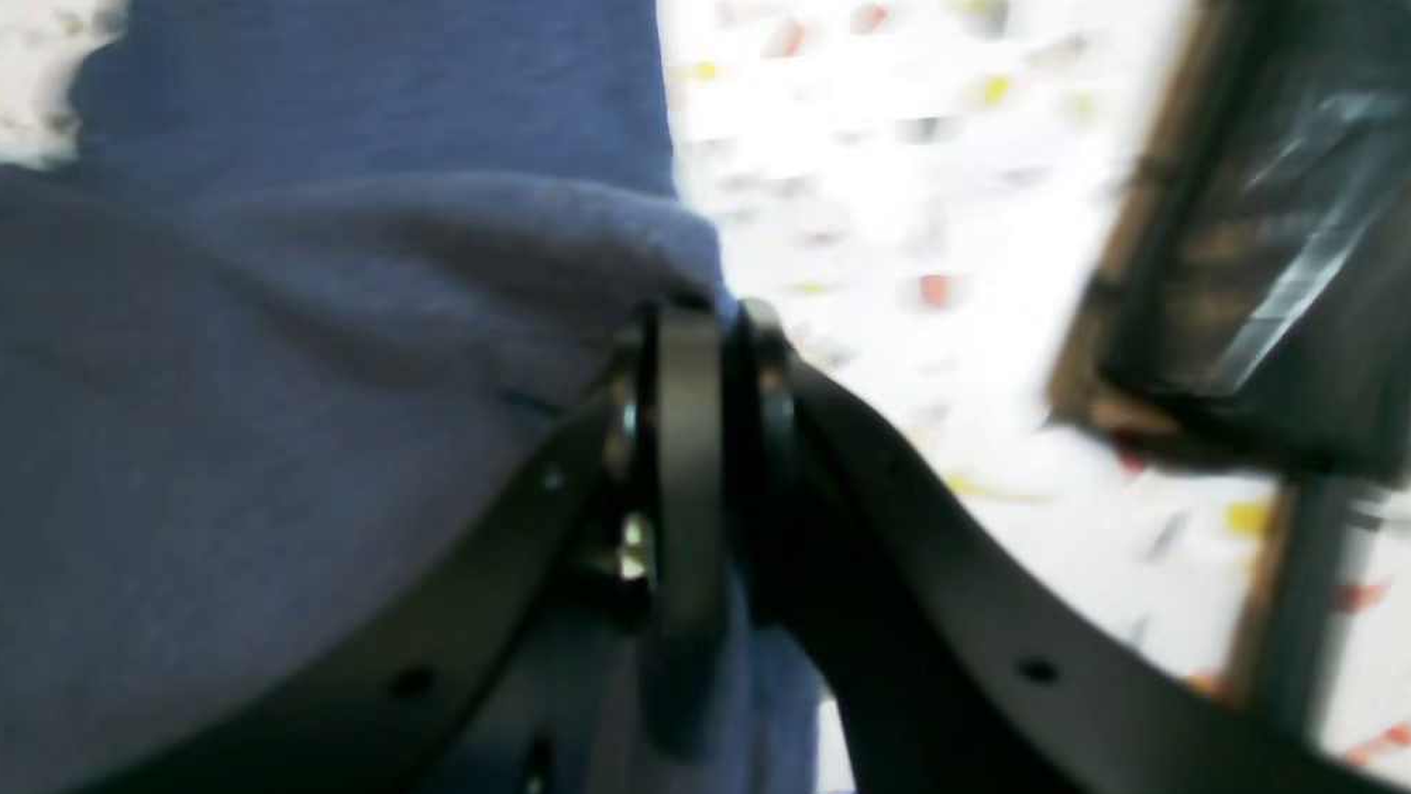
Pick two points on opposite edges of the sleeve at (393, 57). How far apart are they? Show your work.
Real size ≈ 15.6 cm
Edges: (79, 72), (658, 46)
Size in pixels = √((658 − 79)² + (72 − 46)²) = 580 px
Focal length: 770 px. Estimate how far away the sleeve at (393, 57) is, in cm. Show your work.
Distance from the camera = focal length × real size / size in pixels = 770 × 15.6 / 580 = 20.7 cm
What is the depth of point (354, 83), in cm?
19.8
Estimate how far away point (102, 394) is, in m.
0.19
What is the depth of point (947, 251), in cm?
21.8
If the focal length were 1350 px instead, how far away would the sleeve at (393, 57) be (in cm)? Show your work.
Distance from the camera = focal length × real size / size in pixels = 1350 × 15.6 / 580 = 36.3 cm
